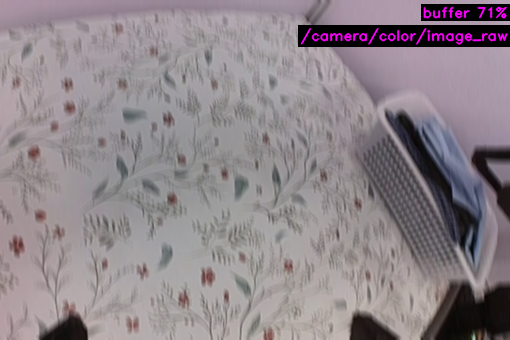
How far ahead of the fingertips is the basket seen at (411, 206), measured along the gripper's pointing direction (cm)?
30.1cm

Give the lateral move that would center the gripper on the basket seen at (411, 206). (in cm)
30.4cm to the right

